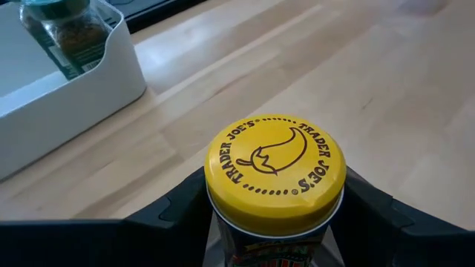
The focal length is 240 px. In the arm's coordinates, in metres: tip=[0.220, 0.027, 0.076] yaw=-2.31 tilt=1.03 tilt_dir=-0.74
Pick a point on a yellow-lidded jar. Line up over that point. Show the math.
Yellow-lidded jar: pixel (274, 165)
Where the gripper would land: (261, 177)
Error right in the picture ~ 0.003 m
Error up in the picture ~ -0.011 m, ignoring height (the point only appears above the landing spot because of the viewpoint)
Picture right, in the arm's axes = (cos(yaw), sin(yaw)) = (cos(-2.31), sin(-2.31)) = (-0.674, -0.739)
Picture up, in the arm's axes = (-sin(yaw), cos(yaw)) = (0.739, -0.674)
Move = error right * picture right + error up * picture up = 0.003 * (-0.674, -0.739) + (-0.011) * (0.739, -0.674) = (-0.010, 0.005) m
Goal = tip + move = (0.220, 0.027) + (-0.010, 0.005) = (0.210, 0.032) m
Length of the move = sqrt((-0.010)**2 + 0.005**2) = 0.011 m
Lined up before the move (within 0.02 m)? 0.011 < 0.02, so yes
